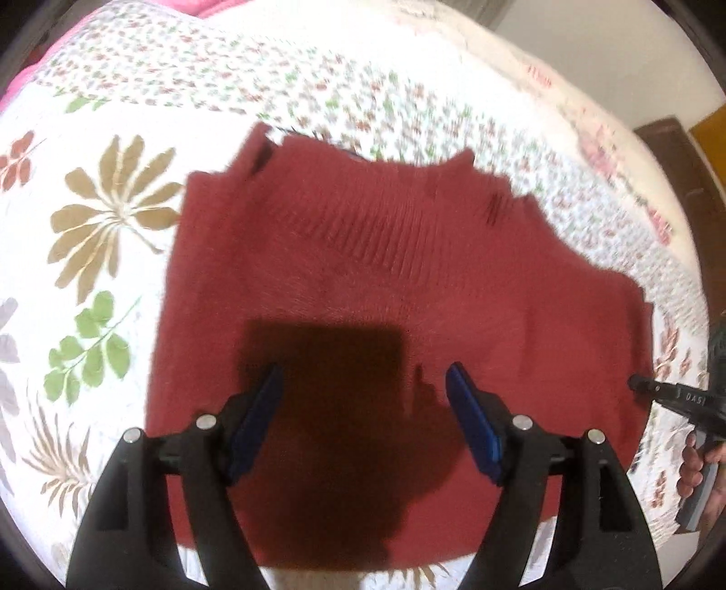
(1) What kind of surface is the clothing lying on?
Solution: A white, leaf-patterned cloth, possibly bedding
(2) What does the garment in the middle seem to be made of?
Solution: It seems to be made of a soft knitted fabric.
(3) In this picture, how far from the camera is pixel (204, 291) in centimeters?
Solution: ~13.3 centimeters
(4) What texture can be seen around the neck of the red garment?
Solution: Ribbed, with fine parallel ridges
(5) Quick one: depth of the dark red knitted sweater at (409, 282) in centimeters?
Solution: ~17.8 centimeters
